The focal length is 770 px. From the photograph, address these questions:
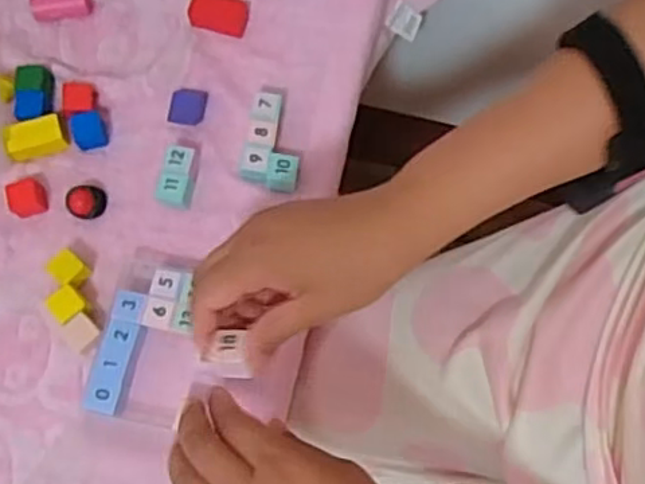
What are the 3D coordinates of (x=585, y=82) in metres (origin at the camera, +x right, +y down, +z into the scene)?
(0.132, -0.080, 0.386)

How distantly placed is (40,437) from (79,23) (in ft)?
1.043

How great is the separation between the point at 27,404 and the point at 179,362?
10.7cm

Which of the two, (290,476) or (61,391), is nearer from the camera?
(290,476)

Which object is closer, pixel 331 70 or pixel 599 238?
pixel 599 238

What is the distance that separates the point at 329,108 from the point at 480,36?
227 mm

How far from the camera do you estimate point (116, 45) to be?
0.612 meters

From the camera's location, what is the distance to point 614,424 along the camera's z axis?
17.38 inches

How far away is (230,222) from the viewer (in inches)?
22.19

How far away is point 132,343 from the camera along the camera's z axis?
0.525 metres

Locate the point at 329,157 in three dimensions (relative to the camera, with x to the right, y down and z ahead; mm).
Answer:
(6, -62, 577)

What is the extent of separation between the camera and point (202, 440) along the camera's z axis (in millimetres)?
411

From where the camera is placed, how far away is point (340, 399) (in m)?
0.540

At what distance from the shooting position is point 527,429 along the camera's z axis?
0.467 metres

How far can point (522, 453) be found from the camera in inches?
18.33

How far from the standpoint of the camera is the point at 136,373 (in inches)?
21.21

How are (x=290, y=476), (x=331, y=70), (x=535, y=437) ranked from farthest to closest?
1. (x=331, y=70)
2. (x=535, y=437)
3. (x=290, y=476)

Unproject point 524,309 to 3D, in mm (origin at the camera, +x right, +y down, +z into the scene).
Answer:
(125, 42, 472)

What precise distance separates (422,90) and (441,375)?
45.1cm

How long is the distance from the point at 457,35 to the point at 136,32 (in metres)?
0.305

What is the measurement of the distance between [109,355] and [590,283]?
1.040ft

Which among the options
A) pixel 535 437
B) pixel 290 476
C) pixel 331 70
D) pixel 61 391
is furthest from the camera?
pixel 331 70

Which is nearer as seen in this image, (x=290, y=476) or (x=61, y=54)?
(x=290, y=476)
